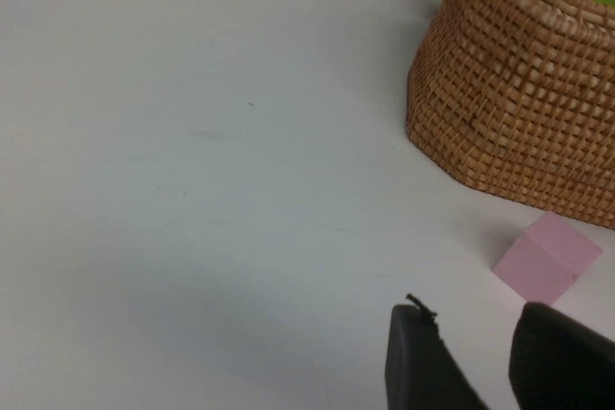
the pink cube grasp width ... 4.8 cm
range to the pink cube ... 27.9 cm
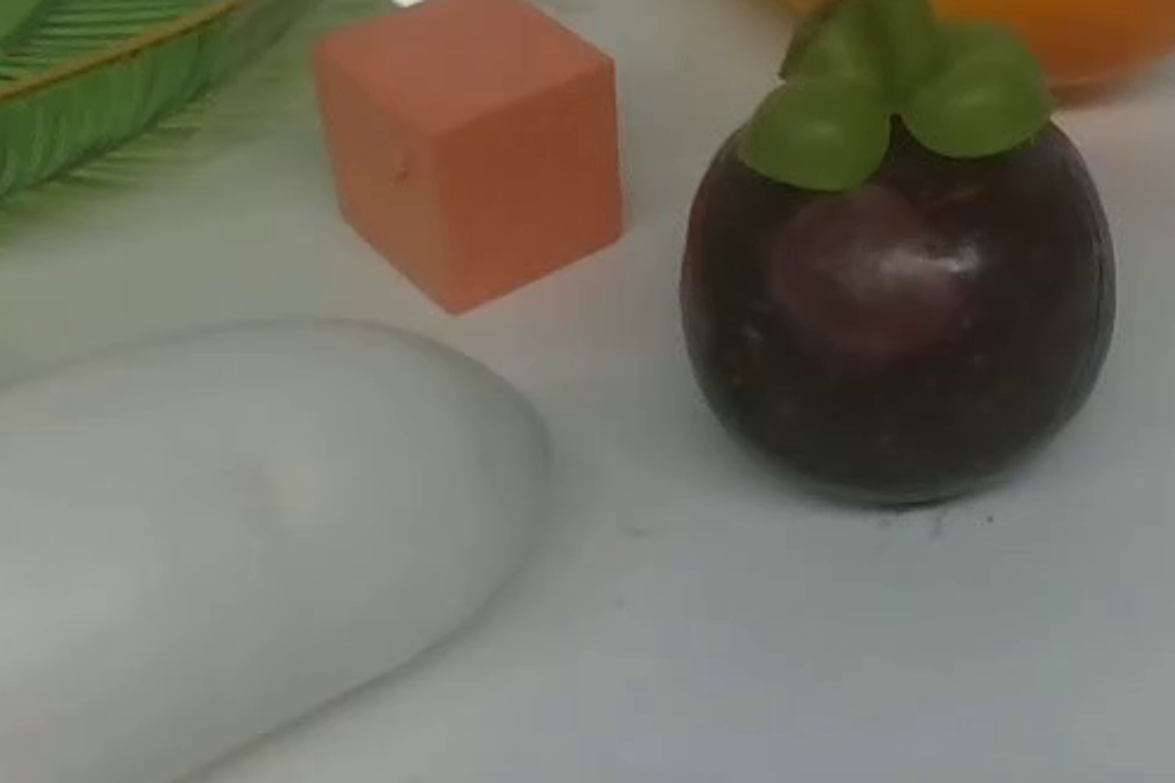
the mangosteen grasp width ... 6.3 cm
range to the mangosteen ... 28.6 cm
